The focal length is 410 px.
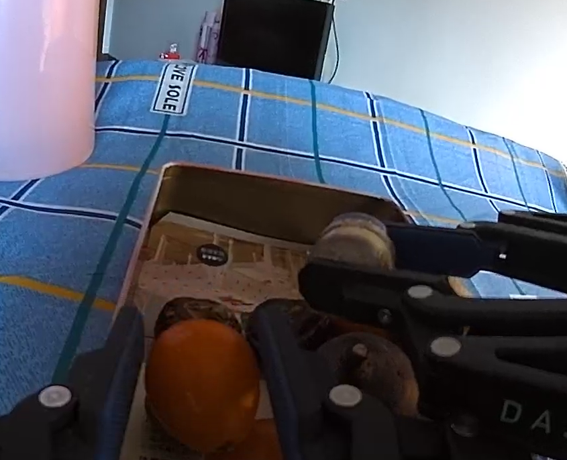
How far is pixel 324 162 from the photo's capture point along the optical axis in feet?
1.34

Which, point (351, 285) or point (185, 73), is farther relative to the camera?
point (185, 73)

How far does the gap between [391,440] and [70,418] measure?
6.2 centimetres

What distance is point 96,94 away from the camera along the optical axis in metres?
0.39

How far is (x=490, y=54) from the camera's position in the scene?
122.6 centimetres

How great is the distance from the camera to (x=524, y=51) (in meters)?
1.13

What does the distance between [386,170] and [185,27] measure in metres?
2.73

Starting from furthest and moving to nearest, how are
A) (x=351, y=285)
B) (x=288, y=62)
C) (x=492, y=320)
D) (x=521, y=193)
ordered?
1. (x=288, y=62)
2. (x=521, y=193)
3. (x=351, y=285)
4. (x=492, y=320)

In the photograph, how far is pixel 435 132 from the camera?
0.49 m

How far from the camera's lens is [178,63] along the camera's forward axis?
0.43 m

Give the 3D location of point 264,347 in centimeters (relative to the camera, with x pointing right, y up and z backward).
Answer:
(-0.4, -3.0, -10.3)

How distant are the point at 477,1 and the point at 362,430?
157.2 cm

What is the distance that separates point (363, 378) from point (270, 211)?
0.14m

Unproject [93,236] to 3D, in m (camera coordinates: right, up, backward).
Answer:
(-0.111, -0.004, -0.224)

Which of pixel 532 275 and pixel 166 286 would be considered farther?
pixel 166 286

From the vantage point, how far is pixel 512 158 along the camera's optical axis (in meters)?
0.52

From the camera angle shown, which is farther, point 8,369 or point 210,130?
point 210,130

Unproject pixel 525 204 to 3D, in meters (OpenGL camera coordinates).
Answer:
(0.333, 0.031, -0.488)

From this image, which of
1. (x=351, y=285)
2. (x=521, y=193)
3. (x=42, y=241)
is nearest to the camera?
(x=351, y=285)

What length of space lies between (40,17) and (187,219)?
17.4 centimetres

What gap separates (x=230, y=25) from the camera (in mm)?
1975

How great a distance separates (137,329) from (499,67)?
4.902 ft

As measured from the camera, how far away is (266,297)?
8.72 inches
